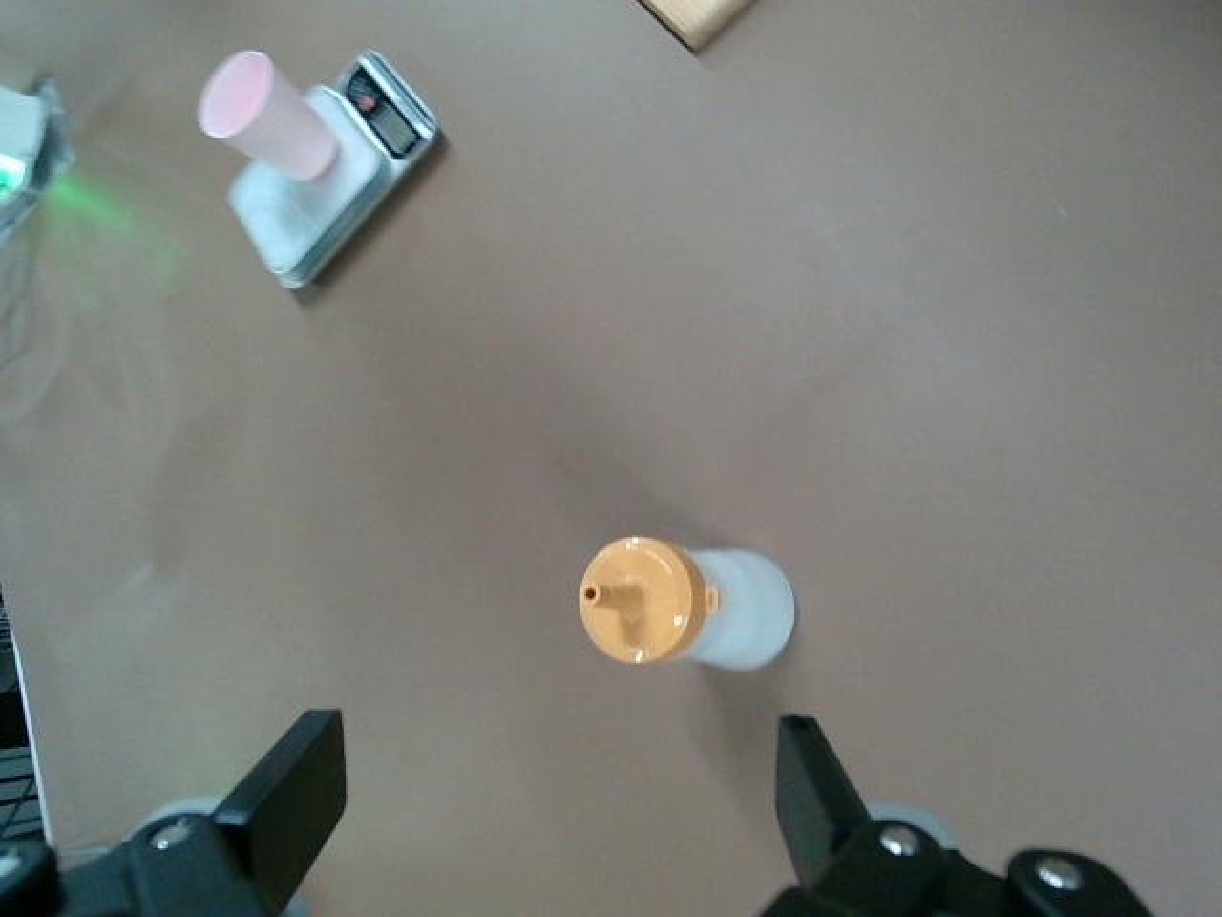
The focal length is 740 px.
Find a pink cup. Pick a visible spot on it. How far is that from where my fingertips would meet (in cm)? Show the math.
Where the fingertips would meet: pixel (567, 731), depth: about 16.4 cm
Pink cup: pixel (252, 109), depth: about 57.2 cm
Forward = object depth - fingertip depth = 57.2 - 16.4 = 40.8 cm
Right of the fingertips: about -27.3 cm
Down from the fingertips: about -33.5 cm
Total distance = sqrt(forward^2 + right^2 + down^2) = sqrt(40.8^2 + (-27.3)^2 + (-33.5)^2) = 59.4 cm
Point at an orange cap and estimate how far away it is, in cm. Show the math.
Pixel: (646, 600)
Edge pixels: (596, 554), (688, 646)
Size in the image = sqrt((688 - 596)^2 + (646 - 554)^2) = 130 px
Real size: about 5.5 cm
Distance from the camera = focal length * real size / size in the image = 740 * 5.5 / 130 = 31.3 cm
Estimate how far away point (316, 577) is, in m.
0.604
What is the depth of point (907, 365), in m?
0.436
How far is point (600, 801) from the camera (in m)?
0.463
